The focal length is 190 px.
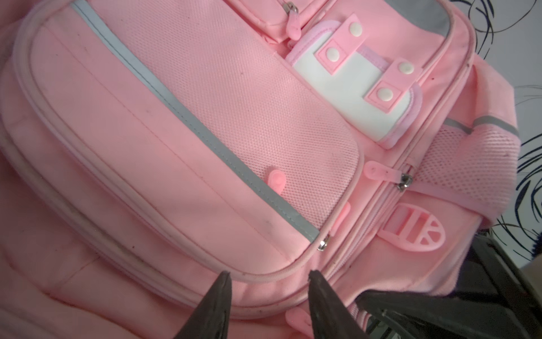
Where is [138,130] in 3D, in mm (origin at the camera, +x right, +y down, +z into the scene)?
(-83, -24, 119)

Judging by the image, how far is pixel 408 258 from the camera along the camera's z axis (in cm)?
13.9

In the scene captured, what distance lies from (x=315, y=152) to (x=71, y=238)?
0.570ft

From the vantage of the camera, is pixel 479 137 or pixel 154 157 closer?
pixel 154 157

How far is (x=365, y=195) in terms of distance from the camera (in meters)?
0.148

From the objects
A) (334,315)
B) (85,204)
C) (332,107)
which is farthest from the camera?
(332,107)

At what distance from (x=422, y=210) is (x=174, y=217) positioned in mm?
180

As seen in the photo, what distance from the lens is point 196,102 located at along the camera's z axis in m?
0.131

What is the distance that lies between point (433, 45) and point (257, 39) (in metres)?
0.160

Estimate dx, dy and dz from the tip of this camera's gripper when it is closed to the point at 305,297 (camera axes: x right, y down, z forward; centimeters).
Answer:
(2.7, 3.7, 4.5)

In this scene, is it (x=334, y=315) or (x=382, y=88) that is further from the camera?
(x=382, y=88)

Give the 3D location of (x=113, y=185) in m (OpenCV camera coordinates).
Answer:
(-0.092, 0.008, 0.112)

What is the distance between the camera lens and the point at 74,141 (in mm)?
108

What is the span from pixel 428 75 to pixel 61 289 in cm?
31.4

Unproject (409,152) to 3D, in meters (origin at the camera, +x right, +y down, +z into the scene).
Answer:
(0.116, -0.015, 0.157)

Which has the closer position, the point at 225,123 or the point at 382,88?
the point at 225,123

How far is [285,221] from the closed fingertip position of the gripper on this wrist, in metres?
0.041

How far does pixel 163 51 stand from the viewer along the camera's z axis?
13.3cm

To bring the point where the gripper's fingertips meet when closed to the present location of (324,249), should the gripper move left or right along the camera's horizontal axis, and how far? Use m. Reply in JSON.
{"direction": "right", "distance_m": 0.041}

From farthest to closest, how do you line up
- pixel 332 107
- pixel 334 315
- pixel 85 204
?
1. pixel 332 107
2. pixel 85 204
3. pixel 334 315

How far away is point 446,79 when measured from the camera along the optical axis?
0.169 metres

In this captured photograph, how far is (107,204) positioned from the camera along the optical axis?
0.121 meters

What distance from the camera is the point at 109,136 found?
114mm

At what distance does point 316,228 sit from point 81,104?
0.542ft

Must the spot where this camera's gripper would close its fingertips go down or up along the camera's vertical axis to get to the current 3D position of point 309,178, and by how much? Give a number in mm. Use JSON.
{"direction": "up", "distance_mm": 46}

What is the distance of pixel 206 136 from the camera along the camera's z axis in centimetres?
12.8

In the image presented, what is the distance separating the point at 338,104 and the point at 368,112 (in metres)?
0.026
